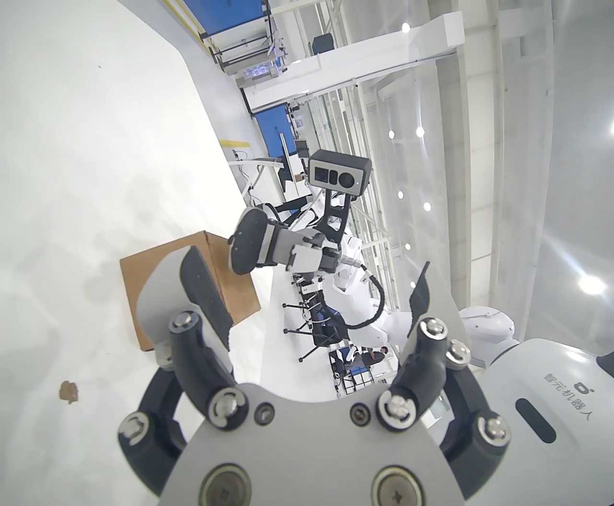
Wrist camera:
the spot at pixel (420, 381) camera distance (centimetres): 6
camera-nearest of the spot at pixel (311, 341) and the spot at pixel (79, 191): spot at pixel (79, 191)
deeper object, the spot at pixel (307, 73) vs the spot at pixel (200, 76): spot at pixel (307, 73)
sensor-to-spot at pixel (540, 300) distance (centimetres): 379
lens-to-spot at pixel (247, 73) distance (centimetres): 435
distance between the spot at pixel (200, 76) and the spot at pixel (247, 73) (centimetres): 208
